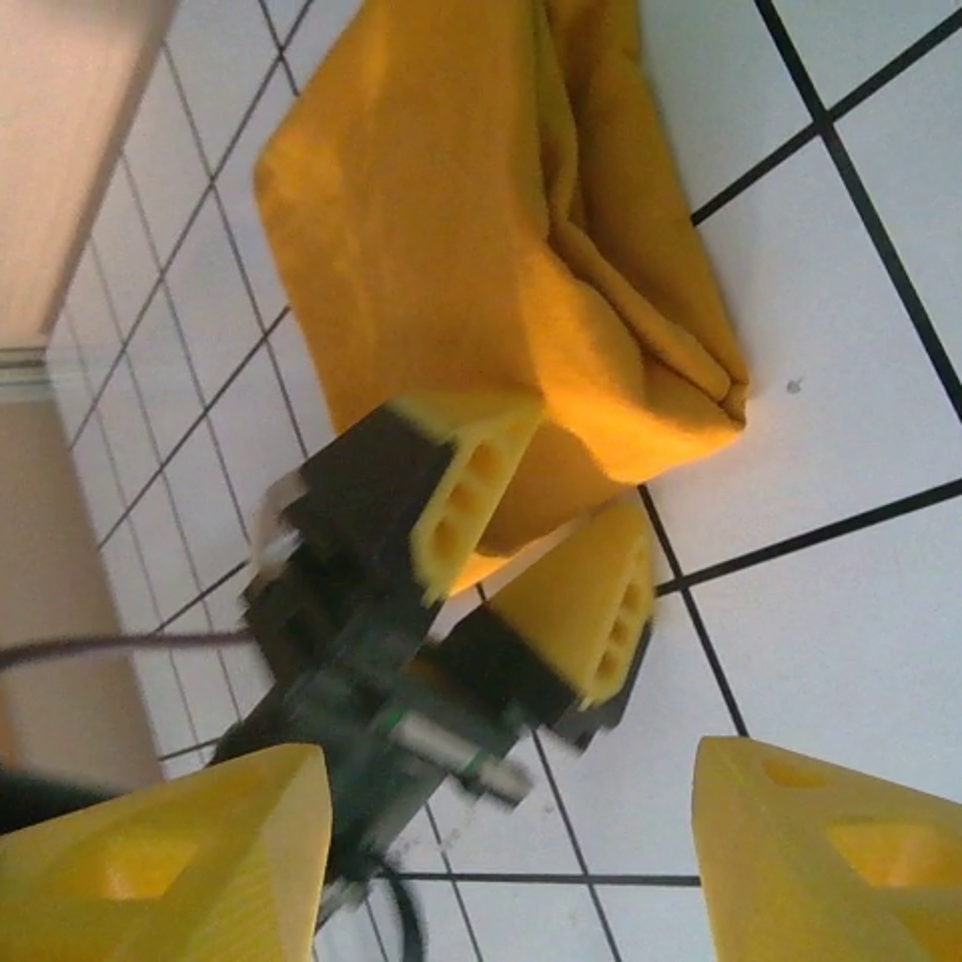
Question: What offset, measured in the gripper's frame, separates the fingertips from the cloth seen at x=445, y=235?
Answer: 1.8 centimetres left, 3.0 centimetres up, 20.6 centimetres forward.

